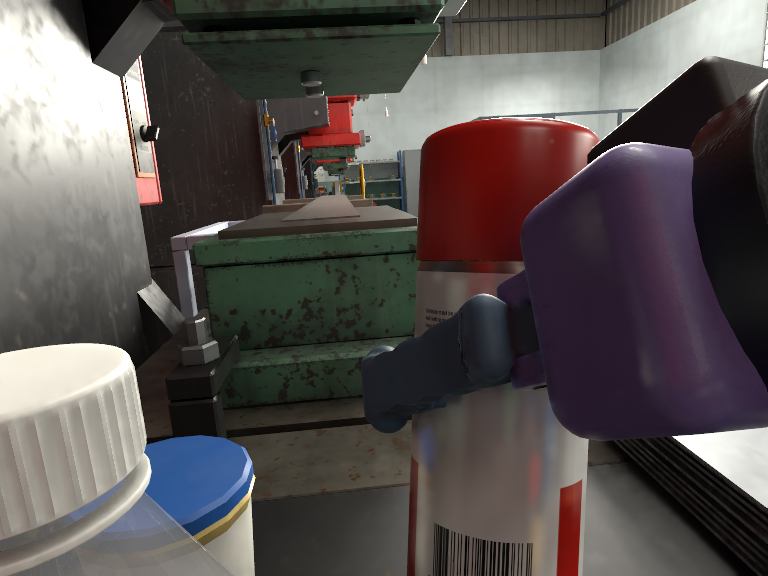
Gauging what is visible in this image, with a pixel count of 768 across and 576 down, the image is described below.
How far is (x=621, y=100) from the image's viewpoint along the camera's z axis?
40.225 feet

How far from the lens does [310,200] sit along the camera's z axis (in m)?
1.621

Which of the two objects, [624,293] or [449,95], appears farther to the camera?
[449,95]

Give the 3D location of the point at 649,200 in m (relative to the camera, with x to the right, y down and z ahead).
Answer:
(0.040, -0.013, 0.077)

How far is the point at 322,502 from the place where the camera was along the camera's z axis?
0.319 m

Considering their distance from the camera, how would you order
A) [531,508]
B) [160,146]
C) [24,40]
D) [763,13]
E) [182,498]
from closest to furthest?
[531,508] < [182,498] < [24,40] < [160,146] < [763,13]

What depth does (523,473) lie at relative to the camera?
15.9 cm

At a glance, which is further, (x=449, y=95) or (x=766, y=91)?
(x=449, y=95)

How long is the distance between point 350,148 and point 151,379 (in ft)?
7.770

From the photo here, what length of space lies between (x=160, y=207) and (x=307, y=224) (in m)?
2.397

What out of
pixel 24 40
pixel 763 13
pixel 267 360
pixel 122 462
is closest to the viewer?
pixel 122 462

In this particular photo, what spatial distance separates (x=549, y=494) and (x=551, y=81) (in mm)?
14670

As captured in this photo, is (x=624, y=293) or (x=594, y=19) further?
(x=594, y=19)

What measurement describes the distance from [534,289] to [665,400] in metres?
0.033

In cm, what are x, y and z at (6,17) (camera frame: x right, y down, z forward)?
(-40.7, -29.2, 54.2)

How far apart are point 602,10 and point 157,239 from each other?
14.190 meters

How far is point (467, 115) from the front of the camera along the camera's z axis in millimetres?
13071

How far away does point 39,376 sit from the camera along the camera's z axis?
0.074 metres

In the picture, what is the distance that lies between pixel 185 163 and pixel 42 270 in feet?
7.161

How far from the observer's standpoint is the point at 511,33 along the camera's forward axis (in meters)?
12.894

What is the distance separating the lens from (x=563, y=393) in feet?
0.292

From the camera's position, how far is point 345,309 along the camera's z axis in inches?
19.11

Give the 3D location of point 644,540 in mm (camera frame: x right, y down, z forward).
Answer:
(140, 135, 270)
